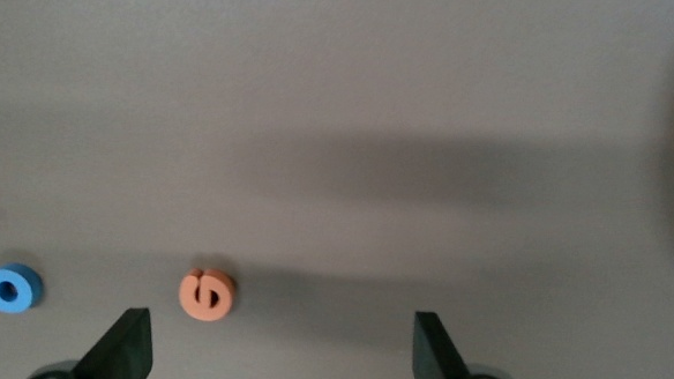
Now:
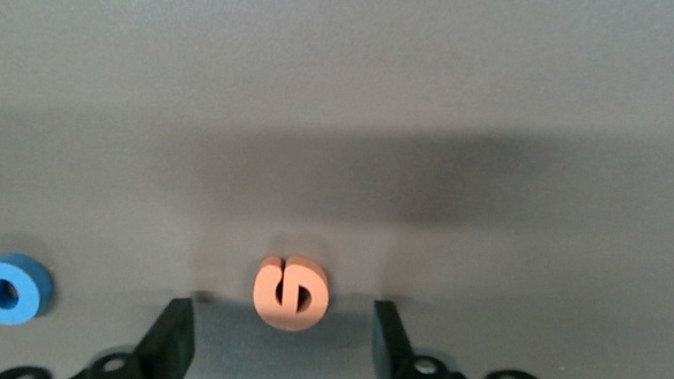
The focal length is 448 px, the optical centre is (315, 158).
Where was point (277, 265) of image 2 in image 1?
[196, 275]
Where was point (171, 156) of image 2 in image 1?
[124, 199]
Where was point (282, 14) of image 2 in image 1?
[197, 107]
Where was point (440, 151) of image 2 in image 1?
[307, 200]
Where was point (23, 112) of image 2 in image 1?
[22, 167]
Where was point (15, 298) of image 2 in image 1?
[15, 294]
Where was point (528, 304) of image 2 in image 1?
[374, 306]
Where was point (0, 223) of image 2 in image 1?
[5, 242]
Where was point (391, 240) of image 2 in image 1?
[277, 260]
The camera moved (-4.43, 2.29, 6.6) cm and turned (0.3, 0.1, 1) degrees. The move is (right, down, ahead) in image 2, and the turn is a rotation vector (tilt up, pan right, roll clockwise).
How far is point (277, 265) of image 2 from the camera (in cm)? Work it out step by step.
Match in image 1: (196, 275)
Lens distortion: small
Without the rotation = (196, 275) rotated by (-0.3, -0.1, -1) degrees = (197, 280)
Disparity in x = 197 - 277 = -80 px
Pixels from centre = 197 - 315 = -118 px
Depth = (focal length * move right - pixels from centre * move ahead) / disparity = (448 * (-4.43) - (-118) * 6.6) / (-80) = (-1984.64 - (-778.8)) / (-80) = -1205.84 / (-80) = 15.1 cm
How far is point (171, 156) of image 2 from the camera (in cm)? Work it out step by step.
Match in image 1: (124, 199)
Lens distortion: small
Without the rotation = (124, 199) rotated by (-0.3, -0.1, -1) degrees = (124, 205)
Disparity in y = 205 - 156 = 49 px
Pixels from centre = 205 - 158 = 47 px
Depth = (focal length * move down - pixels from centre * move ahead) / disparity = (448 * 2.29 - 47 * 6.6) / 49 = (1025.92 - 310.2) / 49 = 715.72 / 49 = 14.6 cm
